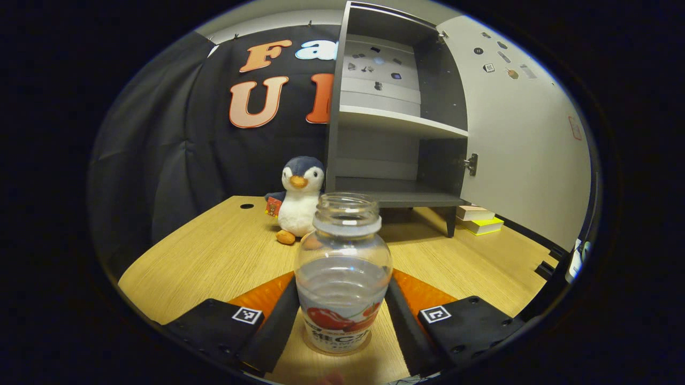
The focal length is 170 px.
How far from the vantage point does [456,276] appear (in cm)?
27.4

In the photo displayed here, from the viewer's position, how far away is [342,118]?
1.200 feet

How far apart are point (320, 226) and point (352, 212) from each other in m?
0.02

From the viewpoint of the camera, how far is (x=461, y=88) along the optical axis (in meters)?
0.33

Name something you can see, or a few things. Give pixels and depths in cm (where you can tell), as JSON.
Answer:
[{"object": "coaster", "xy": [340, 354]}, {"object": "bottle", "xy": [342, 272], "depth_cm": 8.8}, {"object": "table", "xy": [214, 256], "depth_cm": 28.0}]

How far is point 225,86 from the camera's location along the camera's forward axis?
0.57 meters

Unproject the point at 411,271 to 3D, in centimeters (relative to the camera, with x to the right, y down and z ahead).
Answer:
(13.8, 18.1, 31.0)

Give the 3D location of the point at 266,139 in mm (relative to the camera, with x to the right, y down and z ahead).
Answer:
(-367, -292, 704)

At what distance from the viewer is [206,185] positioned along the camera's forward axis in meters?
0.71

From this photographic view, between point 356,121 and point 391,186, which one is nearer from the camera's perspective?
point 356,121

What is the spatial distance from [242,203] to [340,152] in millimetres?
467

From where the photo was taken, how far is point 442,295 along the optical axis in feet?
0.26

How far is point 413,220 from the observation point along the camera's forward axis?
579 mm

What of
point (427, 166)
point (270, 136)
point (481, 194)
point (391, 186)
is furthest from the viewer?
point (270, 136)

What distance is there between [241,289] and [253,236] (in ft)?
0.69

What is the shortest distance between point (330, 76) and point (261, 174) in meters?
0.63

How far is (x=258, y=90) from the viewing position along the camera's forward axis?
0.62 metres

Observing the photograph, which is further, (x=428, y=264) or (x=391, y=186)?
(x=391, y=186)
